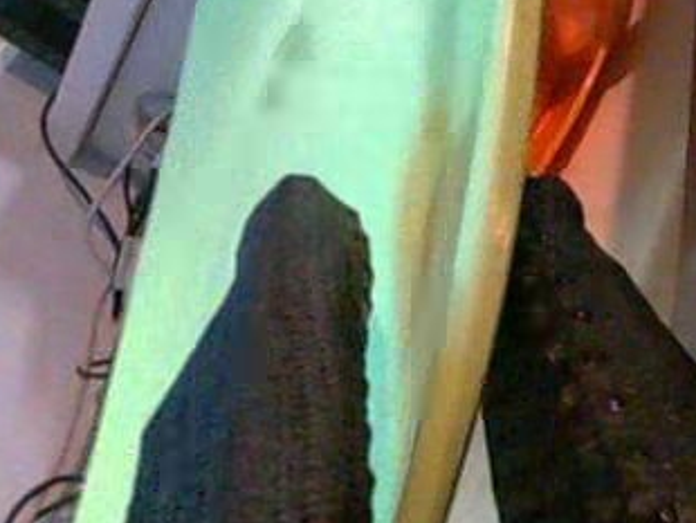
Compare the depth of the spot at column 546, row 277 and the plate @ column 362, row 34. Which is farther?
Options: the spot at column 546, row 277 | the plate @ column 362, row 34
the plate @ column 362, row 34
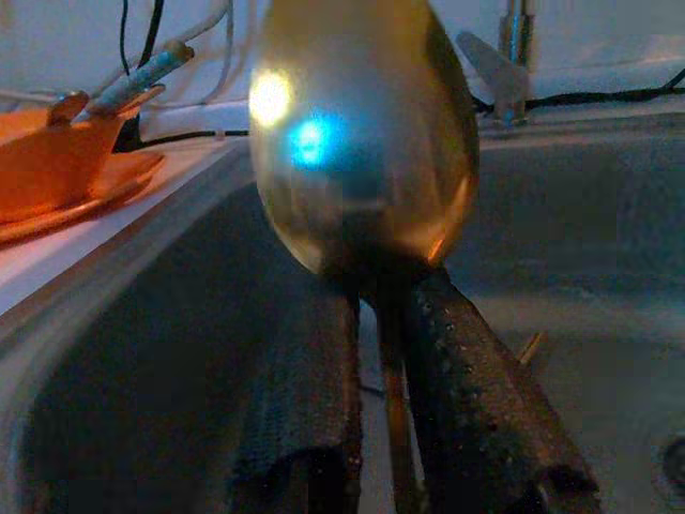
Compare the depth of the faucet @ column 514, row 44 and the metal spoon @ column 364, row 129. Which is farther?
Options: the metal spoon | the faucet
the faucet
